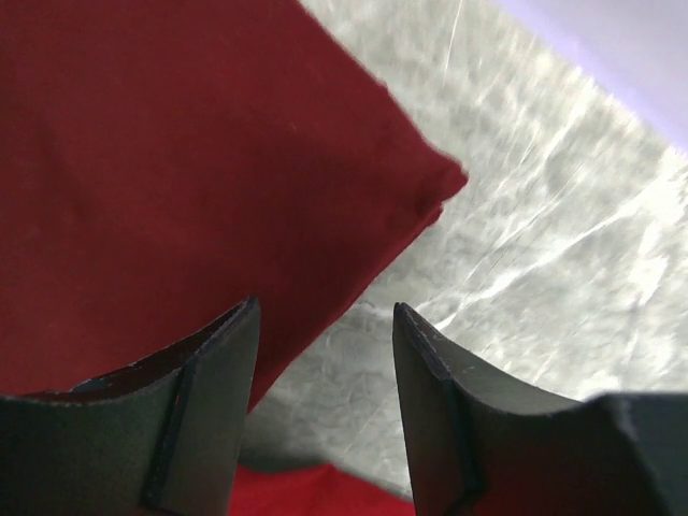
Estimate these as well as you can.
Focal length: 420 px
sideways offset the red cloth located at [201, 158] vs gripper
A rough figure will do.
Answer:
5 cm left
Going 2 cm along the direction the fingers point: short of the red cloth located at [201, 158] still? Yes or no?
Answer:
yes
